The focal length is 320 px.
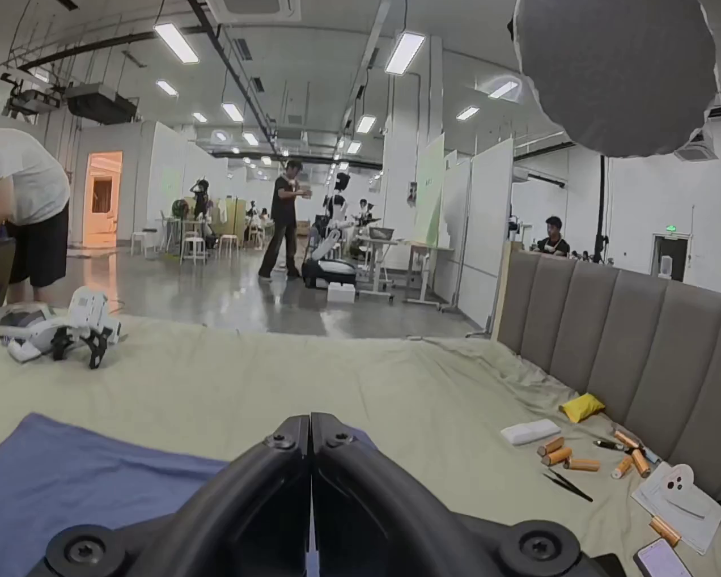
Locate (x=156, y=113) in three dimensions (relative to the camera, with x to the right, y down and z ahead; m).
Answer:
(-4.610, -4.107, 5.693)

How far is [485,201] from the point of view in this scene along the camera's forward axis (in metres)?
2.955

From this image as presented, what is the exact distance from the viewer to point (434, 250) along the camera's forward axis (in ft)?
13.709

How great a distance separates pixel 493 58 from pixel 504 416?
6.752 metres

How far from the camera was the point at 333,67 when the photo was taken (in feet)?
18.519

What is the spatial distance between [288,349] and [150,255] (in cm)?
548.0

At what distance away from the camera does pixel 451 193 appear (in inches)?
152.31

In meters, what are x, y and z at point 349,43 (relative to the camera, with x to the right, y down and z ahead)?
(-0.056, -4.593, 4.920)

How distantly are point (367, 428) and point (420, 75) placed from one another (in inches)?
261.43

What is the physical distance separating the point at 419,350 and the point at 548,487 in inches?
24.58

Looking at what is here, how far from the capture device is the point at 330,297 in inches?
139.11

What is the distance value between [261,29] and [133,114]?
3.387 meters

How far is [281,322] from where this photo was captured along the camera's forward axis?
8.812ft

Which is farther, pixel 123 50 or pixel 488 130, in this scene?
pixel 488 130

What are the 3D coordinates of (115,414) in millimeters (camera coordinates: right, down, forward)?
(-444, 242, 449)

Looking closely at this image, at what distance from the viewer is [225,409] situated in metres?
0.567

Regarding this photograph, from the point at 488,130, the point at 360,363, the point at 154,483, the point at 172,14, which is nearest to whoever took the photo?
the point at 154,483

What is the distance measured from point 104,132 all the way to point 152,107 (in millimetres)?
1274

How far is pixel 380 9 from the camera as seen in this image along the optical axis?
11.254 feet

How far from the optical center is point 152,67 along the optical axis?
472.2 cm

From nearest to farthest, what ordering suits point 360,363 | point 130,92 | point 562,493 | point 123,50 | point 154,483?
point 154,483
point 562,493
point 360,363
point 123,50
point 130,92

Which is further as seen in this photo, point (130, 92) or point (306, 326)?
point (130, 92)
